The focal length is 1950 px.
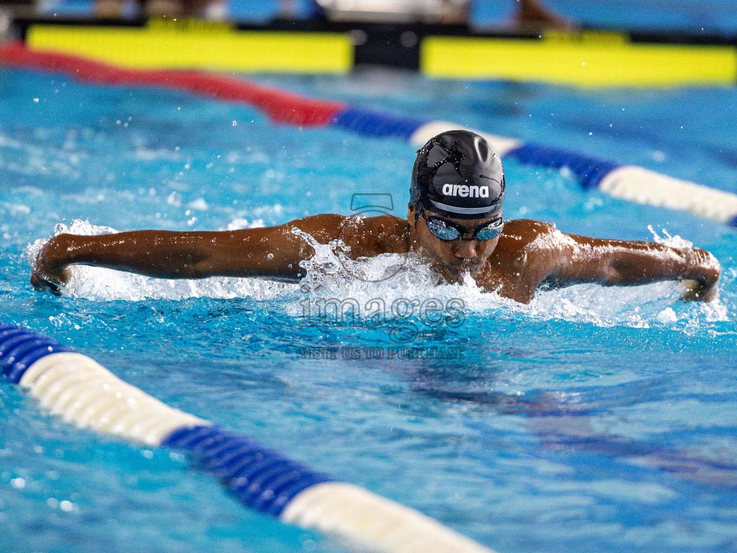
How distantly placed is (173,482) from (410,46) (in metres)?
15.7

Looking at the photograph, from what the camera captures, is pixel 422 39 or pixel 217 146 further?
pixel 422 39

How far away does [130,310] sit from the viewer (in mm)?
6556

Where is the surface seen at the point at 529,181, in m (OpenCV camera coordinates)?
(0.95, -0.56, 11.45)

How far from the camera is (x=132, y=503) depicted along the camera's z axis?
418 centimetres

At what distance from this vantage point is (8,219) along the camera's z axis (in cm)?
905

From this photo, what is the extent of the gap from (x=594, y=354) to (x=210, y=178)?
5165 mm

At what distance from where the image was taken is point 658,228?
9842 mm

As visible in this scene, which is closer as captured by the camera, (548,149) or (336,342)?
(336,342)

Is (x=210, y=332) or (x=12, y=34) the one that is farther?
(x=12, y=34)

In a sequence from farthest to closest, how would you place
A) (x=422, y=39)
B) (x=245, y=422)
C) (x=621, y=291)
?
(x=422, y=39)
(x=621, y=291)
(x=245, y=422)

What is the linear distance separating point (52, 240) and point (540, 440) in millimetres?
1890

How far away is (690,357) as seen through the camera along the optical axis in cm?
625

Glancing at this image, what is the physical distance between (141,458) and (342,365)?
4.56 ft

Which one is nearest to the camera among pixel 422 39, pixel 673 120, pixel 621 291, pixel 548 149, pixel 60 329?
pixel 60 329

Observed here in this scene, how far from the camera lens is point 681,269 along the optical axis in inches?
275

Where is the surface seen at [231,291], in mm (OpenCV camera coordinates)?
(-486, 53, 6933)

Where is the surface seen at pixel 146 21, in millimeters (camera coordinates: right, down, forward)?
(-2172, -2497, 19140)

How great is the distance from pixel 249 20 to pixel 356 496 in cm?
1602

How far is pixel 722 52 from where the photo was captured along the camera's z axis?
20382 millimetres

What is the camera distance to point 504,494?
436cm

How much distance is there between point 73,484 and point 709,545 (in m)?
1.38

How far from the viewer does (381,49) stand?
65.2 ft
